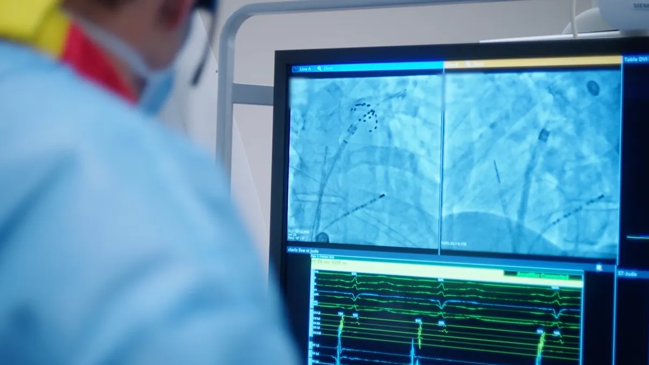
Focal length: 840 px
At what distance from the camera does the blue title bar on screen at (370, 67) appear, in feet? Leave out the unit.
4.6
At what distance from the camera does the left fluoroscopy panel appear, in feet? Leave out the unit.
4.6
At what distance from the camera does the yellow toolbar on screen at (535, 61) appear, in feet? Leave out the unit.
4.4
